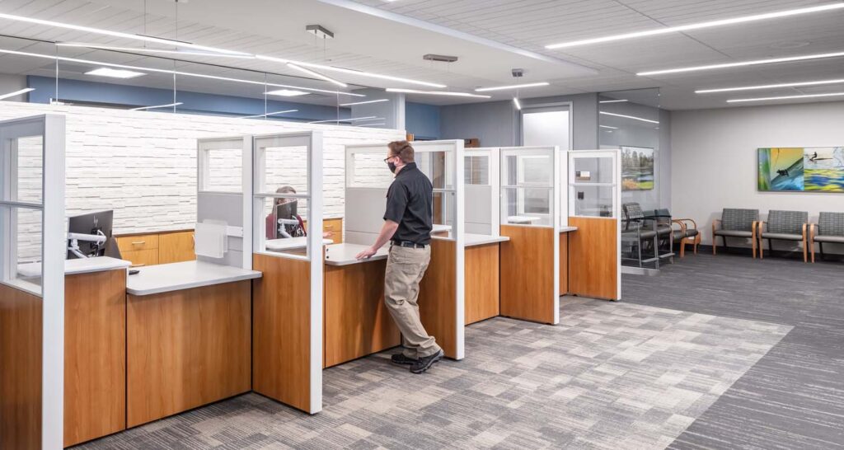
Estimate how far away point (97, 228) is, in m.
3.109
